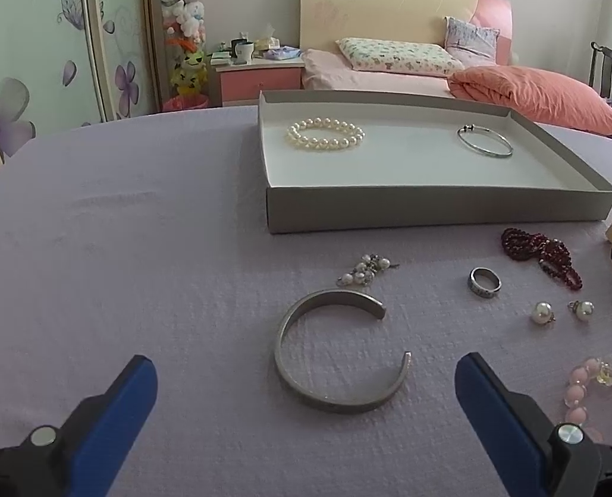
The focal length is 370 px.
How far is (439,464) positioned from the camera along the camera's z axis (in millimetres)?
128

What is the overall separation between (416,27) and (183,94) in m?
1.496

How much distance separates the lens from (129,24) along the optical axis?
1.428m

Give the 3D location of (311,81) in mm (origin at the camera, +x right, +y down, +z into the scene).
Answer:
(29, -822, 1664)

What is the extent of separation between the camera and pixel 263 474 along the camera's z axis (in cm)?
12.6

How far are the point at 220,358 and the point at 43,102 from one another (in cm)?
108.4

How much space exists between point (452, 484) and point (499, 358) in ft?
0.246

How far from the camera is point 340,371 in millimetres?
164

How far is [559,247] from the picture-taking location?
0.223m

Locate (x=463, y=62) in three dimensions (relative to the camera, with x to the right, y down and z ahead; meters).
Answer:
(0.920, -1.095, 1.801)

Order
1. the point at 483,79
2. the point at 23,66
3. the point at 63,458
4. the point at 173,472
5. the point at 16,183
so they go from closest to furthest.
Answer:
the point at 63,458, the point at 173,472, the point at 16,183, the point at 23,66, the point at 483,79

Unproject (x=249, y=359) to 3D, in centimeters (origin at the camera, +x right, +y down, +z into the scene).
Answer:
(-2.7, 5.3, 16.7)

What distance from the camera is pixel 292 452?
0.134m

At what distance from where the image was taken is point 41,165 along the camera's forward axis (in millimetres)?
327

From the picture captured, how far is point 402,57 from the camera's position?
1.676 meters

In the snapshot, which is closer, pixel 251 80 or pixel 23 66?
pixel 23 66

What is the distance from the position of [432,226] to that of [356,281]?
3.26 inches

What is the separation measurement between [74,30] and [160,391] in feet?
4.471

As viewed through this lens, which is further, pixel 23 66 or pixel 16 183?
pixel 23 66

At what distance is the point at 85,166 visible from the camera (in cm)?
31.7

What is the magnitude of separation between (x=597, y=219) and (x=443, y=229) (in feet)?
0.611

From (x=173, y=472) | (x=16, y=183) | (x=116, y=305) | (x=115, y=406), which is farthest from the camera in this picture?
(x=16, y=183)

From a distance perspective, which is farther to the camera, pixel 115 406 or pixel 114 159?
pixel 114 159
